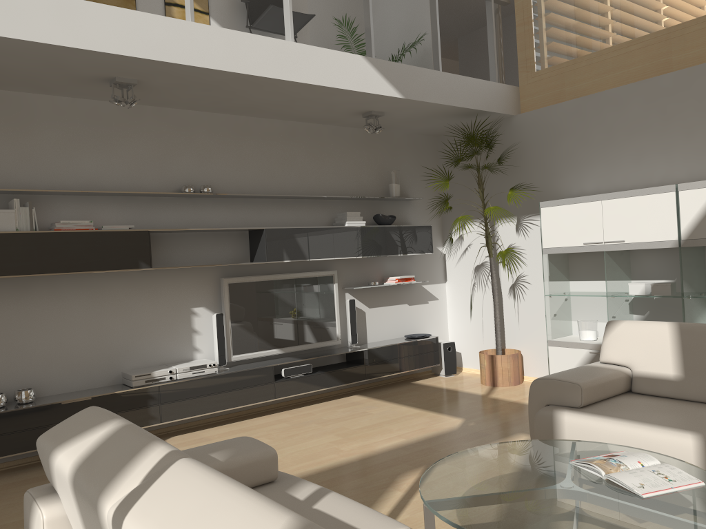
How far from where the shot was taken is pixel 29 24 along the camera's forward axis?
11.5ft

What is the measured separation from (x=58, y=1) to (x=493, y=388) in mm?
4768

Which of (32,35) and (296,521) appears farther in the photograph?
(32,35)

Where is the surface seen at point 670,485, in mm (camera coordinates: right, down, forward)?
(1231, 859, 2370)

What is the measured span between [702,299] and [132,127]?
472cm

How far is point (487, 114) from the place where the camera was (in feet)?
20.0

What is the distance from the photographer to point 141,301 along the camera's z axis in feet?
16.3

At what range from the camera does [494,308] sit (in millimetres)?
6188

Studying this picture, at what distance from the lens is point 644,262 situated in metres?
5.21

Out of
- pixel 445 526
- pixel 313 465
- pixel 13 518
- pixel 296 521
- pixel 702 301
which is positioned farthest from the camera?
pixel 702 301

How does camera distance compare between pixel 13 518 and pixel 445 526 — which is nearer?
pixel 445 526

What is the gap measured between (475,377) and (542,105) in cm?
289

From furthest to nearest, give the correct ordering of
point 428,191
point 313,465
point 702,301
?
point 428,191 > point 702,301 > point 313,465

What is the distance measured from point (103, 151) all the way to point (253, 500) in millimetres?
4195

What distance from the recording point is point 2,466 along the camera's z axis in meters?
4.32

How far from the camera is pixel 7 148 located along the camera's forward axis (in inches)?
173

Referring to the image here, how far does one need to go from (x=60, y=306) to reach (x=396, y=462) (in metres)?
2.73

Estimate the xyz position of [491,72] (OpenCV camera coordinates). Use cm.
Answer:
(139, -193, 615)

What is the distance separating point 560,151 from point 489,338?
210 cm

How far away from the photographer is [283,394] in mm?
5380

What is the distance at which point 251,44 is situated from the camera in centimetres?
439

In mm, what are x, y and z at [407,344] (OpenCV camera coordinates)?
(556, 826, 6285)
